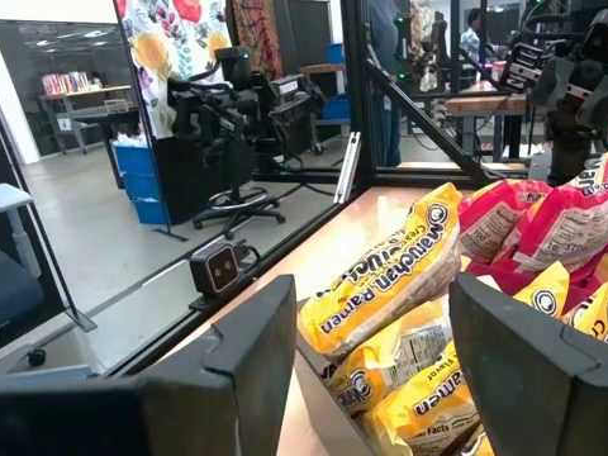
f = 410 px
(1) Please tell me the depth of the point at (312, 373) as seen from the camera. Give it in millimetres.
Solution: Approximately 228 mm.
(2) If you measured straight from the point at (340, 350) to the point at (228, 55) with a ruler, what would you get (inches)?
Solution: Somewhere around 24.1 in.
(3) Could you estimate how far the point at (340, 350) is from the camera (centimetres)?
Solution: I'd say 21.6 cm.
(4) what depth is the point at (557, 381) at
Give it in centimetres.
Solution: It's about 6.1 cm away.
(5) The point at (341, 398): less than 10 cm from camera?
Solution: no
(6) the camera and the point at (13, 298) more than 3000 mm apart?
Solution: no
